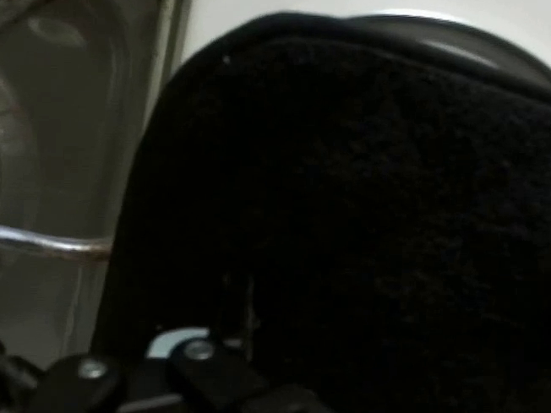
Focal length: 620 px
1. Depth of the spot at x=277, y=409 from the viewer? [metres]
0.092 metres
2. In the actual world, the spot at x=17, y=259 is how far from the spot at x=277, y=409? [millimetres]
185 millimetres
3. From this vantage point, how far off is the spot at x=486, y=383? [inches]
6.3 inches
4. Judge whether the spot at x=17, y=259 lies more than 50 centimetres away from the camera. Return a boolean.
False
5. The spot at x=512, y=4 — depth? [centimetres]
20.8 centimetres
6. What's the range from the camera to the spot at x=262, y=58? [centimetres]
14.1 centimetres
